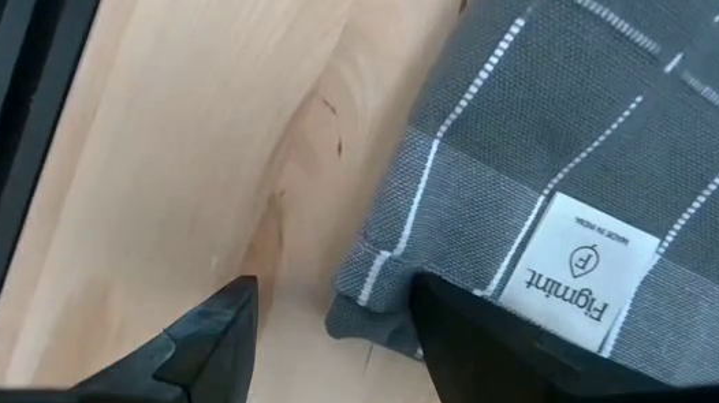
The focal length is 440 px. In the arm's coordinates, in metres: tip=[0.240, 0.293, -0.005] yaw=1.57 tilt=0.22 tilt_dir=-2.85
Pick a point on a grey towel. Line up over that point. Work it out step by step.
Grey towel: pixel (574, 105)
Spot straight below the gripper: (338, 297)
Gap right in the image ≈ 0.049 m
Gap up in the image ≈ 0.045 m
Image right, in the arm's axes = (cos(yaw), sin(yaw)) = (cos(1.57), sin(1.57)) = (0.001, 1.000)
Image up, in the arm's axes = (-sin(yaw), cos(yaw)) = (-1.000, 0.001)
Move = gap right × image right + gap up × image up = 0.049 × (0.001, 1.000) + 0.045 × (-1.000, 0.001) = (-0.045, 0.049) m
Target = tip + move = (0.240, 0.293) + (-0.045, 0.049) = (0.195, 0.342) m
Distance to move = √((-0.045)² + 0.049²) = 0.067 m
Lined up before moving (within 0.02 m)? 0.067 ≥ 0.02, so no
